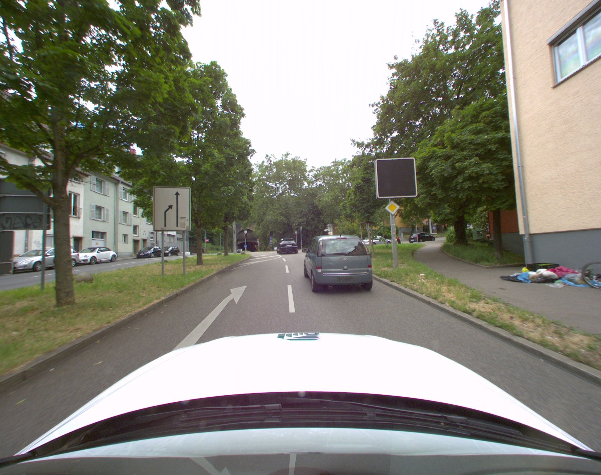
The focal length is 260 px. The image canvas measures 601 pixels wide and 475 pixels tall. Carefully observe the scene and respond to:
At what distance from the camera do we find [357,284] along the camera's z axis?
644 centimetres

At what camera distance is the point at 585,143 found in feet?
21.4

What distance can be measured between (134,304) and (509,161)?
1217cm

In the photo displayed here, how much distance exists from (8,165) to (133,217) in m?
34.3

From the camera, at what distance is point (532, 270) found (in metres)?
7.34

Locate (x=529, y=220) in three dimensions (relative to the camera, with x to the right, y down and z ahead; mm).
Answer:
(7073, -535, 8117)

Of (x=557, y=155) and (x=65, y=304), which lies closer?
(x=65, y=304)

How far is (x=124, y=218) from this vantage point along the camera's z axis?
106 ft

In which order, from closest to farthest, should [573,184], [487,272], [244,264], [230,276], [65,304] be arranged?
[65,304]
[573,184]
[487,272]
[230,276]
[244,264]

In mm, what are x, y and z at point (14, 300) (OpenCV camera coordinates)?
(-7021, 1523, 6147)

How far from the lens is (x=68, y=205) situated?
5.45m

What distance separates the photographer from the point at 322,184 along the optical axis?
184 ft

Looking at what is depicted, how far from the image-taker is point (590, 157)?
254 inches

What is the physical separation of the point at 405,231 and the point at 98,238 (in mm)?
55282

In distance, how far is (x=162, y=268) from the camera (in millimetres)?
13399

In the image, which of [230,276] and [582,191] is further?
[230,276]

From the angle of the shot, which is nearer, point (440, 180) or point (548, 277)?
point (548, 277)

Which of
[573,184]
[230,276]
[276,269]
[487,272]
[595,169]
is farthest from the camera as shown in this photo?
[276,269]

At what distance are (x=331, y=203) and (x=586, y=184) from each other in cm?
4016

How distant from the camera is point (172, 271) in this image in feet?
38.4

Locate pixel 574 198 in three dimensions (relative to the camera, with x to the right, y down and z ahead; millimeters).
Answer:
(7101, -998, 6830)

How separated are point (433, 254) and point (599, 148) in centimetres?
1034

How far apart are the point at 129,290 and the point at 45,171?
3.36m
